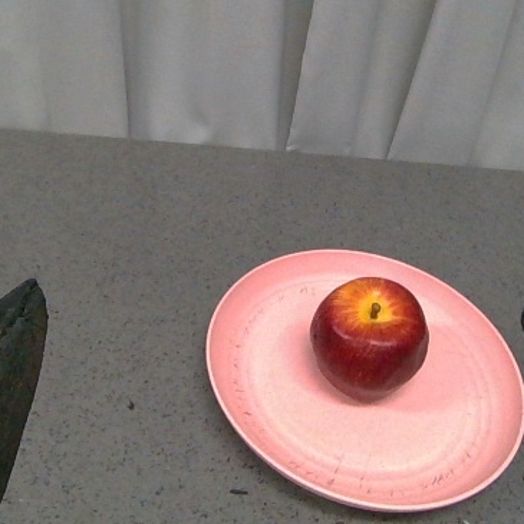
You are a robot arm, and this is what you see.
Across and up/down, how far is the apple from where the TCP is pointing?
0.084 m right, then 0.201 m down.
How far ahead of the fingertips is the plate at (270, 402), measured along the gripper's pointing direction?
0.198 m.
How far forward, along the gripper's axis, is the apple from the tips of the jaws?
0.198 m.
